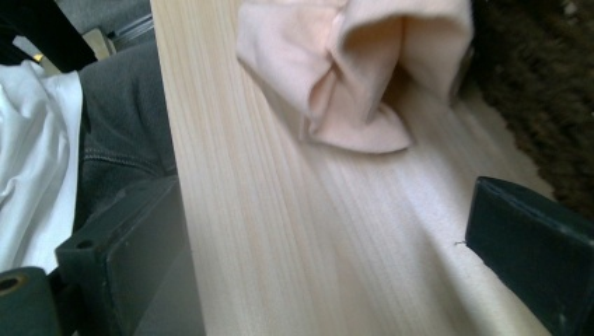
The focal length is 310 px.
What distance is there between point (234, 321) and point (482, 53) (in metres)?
0.16

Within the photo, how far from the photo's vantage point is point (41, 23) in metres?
0.43

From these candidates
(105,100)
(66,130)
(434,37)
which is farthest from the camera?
(105,100)

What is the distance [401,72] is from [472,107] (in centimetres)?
3.9

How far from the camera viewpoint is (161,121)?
0.31 metres

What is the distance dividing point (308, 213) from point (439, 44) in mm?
89

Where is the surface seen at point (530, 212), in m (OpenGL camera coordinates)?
(0.054, -0.010, -0.069)

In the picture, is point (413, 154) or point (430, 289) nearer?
point (430, 289)

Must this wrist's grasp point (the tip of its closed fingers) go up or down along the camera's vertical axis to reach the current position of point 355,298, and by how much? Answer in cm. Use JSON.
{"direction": "down", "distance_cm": 4.8}

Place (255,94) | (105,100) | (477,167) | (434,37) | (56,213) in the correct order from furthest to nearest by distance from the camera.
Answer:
(105,100)
(56,213)
(255,94)
(477,167)
(434,37)

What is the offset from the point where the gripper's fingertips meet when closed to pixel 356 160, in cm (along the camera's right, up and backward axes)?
(2.0, 1.0, -3.6)

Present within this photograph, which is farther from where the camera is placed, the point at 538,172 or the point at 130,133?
the point at 130,133

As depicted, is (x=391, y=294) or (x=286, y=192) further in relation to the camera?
(x=286, y=192)

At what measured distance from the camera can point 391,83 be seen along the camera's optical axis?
0.16m

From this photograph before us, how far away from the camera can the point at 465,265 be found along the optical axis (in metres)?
0.12

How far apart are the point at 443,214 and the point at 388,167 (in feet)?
0.10

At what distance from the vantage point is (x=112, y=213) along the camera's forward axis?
0.07 metres

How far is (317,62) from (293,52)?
1.4cm

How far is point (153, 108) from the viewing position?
308 millimetres

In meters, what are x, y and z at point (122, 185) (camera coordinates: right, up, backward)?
(-0.160, -0.016, -0.278)

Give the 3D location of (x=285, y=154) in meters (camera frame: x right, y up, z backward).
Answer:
(-0.006, 0.007, -0.159)

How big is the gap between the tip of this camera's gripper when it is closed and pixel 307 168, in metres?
0.04

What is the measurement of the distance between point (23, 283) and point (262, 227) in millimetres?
102

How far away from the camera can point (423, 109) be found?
15.0cm

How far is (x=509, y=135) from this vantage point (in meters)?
0.14

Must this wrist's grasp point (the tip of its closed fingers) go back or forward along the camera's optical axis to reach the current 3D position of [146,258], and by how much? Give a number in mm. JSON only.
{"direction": "back", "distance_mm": 42}

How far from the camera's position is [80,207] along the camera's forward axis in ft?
0.83
